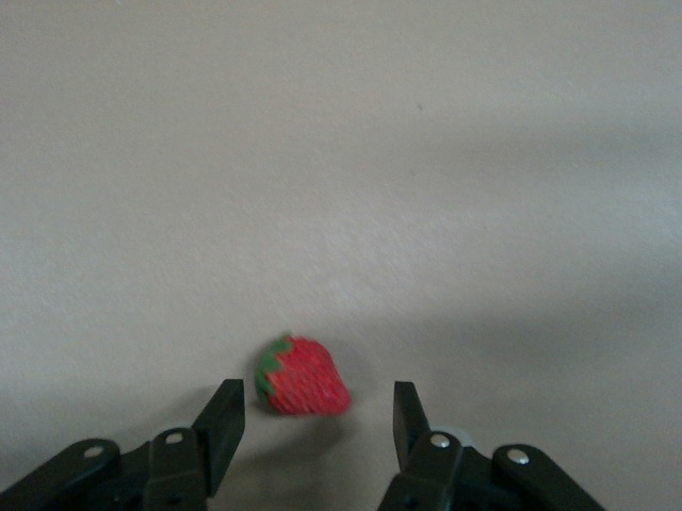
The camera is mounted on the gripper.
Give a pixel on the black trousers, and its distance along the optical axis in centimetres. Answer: no black trousers in view
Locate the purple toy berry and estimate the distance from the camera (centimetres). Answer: not in frame
Determine whether the berry is positioned at a distance of less than 30 centimetres from the camera. (yes/no) Answer: yes
